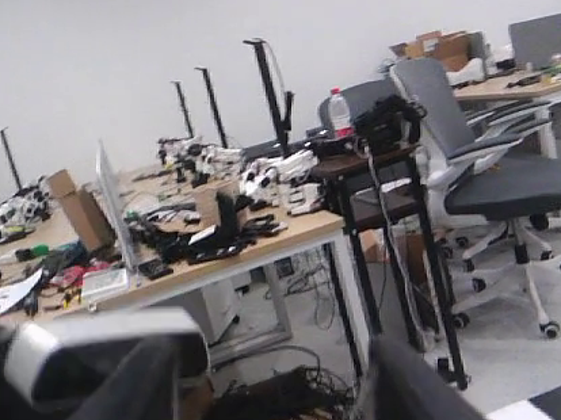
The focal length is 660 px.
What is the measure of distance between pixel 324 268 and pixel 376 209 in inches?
52.17

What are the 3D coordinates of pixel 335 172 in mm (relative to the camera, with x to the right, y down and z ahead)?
(172, -117, 2082)

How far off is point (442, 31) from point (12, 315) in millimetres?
3877

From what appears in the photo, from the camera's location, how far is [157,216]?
255.0cm

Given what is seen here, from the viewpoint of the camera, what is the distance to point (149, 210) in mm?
2793

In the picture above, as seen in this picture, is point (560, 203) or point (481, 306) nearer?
point (560, 203)

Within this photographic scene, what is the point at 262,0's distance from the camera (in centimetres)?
458.3

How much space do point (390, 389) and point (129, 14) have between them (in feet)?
15.27

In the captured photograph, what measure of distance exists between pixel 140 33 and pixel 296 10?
108.7 cm

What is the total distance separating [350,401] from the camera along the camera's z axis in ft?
7.19

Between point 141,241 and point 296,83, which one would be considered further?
point 296,83

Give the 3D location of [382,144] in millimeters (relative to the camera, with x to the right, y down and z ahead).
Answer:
(329, -212, 2139)

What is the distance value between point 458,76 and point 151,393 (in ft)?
15.46

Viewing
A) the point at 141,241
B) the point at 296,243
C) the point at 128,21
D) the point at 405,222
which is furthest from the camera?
the point at 128,21

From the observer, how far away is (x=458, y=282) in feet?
10.02

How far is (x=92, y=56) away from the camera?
444.2 cm

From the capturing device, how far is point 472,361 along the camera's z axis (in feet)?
7.98

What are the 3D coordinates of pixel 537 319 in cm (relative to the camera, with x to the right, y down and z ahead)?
(95.8, 40.7, 251.3)

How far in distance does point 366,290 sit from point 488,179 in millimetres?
883

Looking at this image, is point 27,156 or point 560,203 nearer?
point 560,203

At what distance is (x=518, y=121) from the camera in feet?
9.61

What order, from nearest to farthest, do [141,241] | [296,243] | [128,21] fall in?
[296,243] < [141,241] < [128,21]

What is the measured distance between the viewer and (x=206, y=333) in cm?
312.9
